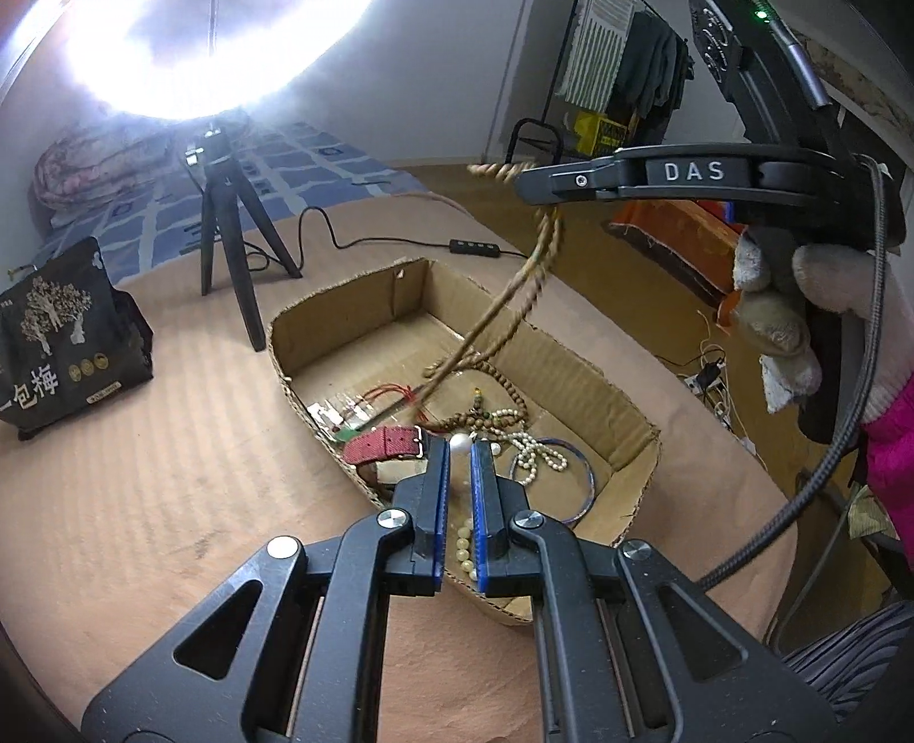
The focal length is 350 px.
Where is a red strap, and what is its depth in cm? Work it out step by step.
Position in the image: (383, 446)
Opposite edges: (380, 425), (385, 461)
Span in pixels = √((385 − 380)² + (461 − 425)²) = 36 px
Actual span ≈ 2.0 cm
Depth = focal length × actual span ÷ span in pixels = 350 × 2.0 ÷ 36 = 19.4 cm
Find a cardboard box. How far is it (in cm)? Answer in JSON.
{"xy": [577, 366], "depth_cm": 25.6}
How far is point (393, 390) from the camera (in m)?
0.273
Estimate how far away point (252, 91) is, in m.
0.173
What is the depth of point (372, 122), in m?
1.344
